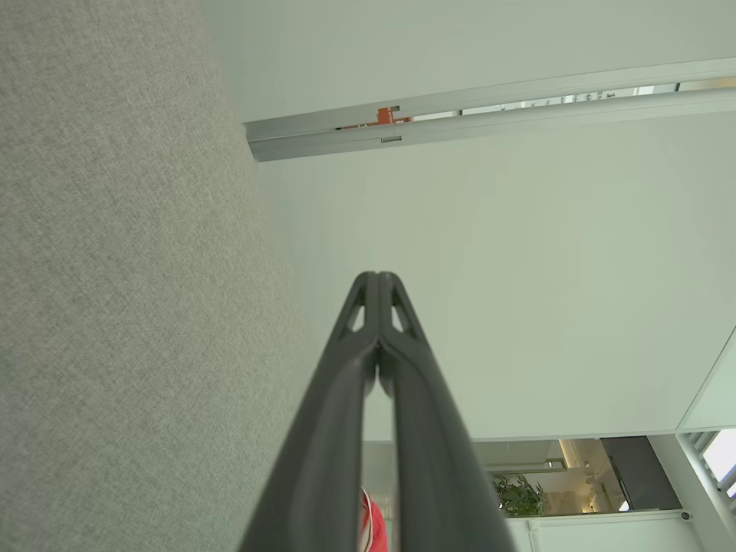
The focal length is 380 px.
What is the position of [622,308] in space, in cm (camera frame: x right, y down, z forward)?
(53.4, 6.8, 77.6)

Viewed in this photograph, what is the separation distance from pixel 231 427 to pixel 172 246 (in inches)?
5.31

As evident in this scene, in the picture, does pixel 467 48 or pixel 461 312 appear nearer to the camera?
pixel 467 48

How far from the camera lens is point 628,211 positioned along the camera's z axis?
0.640 meters

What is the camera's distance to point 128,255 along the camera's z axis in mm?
184

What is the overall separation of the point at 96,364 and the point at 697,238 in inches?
34.47

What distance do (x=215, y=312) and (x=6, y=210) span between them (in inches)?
5.56

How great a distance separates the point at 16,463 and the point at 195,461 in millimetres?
109

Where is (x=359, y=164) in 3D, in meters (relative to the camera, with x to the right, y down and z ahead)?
(-0.014, -0.196, 0.645)

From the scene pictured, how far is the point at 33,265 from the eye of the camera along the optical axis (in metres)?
0.137

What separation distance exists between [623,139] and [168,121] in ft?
2.082

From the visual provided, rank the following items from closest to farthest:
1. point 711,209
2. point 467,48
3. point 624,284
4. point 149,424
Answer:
point 149,424, point 467,48, point 711,209, point 624,284

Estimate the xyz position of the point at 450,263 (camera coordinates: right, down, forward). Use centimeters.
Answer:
(16.6, -2.7, 75.0)

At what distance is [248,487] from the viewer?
0.284 meters

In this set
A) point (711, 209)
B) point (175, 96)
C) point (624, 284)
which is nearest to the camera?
point (175, 96)

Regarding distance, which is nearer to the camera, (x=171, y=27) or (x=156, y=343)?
(x=156, y=343)

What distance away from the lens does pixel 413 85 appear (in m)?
0.557

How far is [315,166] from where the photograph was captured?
0.655 m

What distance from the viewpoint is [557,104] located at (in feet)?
1.773

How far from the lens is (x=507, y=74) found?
20.85 inches

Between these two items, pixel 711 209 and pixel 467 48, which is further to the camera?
pixel 711 209

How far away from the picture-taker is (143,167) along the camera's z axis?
197mm

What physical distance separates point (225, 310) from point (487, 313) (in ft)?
2.181
